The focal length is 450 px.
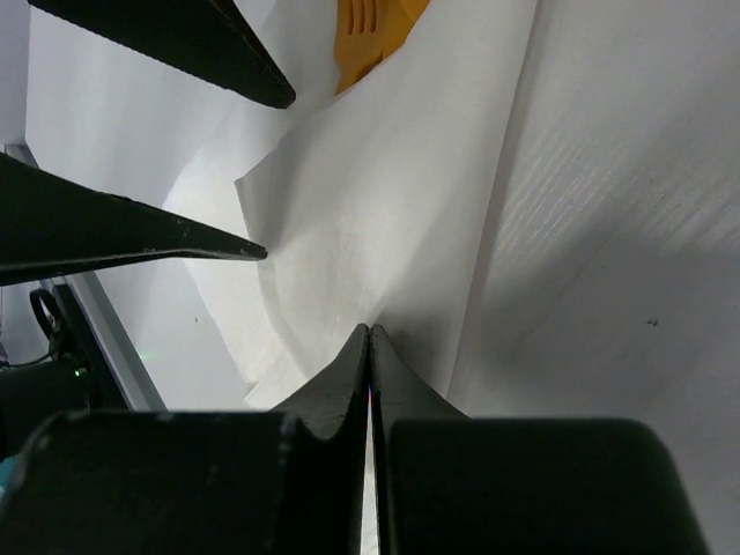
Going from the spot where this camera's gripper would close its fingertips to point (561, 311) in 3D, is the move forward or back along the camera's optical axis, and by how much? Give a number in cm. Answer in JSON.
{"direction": "back", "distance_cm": 3.5}

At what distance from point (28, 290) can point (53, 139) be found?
20.6 cm

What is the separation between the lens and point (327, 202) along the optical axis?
15.9cm

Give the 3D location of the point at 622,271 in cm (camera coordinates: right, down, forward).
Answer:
(5.7, -0.2, 10.4)

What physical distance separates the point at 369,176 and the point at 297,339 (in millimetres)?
71

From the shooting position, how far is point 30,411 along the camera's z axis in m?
0.316

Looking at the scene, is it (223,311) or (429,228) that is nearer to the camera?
(429,228)

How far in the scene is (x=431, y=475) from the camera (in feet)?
0.108

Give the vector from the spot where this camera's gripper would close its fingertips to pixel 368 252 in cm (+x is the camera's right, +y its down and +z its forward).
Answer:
(-0.1, -2.6, 0.2)

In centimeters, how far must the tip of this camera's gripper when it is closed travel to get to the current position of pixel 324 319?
2.6

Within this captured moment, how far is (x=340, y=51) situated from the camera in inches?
5.80

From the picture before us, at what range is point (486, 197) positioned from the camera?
124 millimetres

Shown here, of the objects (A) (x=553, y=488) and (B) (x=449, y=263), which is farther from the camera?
(B) (x=449, y=263)

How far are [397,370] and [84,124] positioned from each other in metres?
0.338

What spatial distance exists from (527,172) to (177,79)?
19.6cm

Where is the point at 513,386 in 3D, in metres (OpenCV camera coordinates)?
(0.039, 0.030, 0.126)

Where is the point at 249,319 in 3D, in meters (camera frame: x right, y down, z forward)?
(-0.058, 0.018, 0.207)

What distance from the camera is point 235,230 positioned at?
0.672 feet

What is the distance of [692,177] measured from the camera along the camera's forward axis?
9.4 centimetres

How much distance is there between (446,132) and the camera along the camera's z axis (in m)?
0.127

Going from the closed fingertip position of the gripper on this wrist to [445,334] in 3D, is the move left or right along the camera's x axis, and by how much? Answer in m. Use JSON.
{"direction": "right", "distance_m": 0.023}

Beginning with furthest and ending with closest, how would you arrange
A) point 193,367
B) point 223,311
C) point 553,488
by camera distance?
point 193,367 > point 223,311 > point 553,488

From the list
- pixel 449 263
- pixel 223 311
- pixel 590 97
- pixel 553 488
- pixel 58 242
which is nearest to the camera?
pixel 553 488

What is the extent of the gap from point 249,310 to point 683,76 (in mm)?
175

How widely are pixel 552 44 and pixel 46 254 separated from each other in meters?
0.119

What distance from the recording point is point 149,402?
30.2 centimetres

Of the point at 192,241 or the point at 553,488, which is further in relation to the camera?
the point at 192,241
